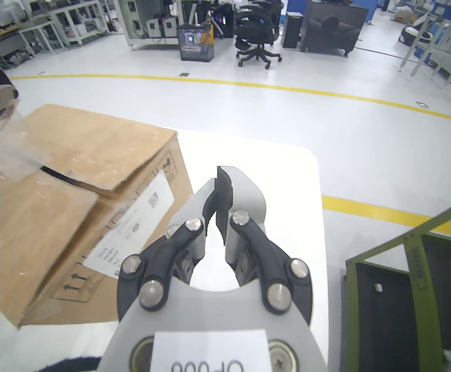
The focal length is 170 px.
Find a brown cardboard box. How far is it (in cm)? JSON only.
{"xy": [54, 216], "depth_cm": 15.3}
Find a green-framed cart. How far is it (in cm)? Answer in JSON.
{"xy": [387, 318], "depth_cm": 56.0}
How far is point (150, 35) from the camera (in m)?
2.65
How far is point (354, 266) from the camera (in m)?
0.68
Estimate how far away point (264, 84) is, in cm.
192.7
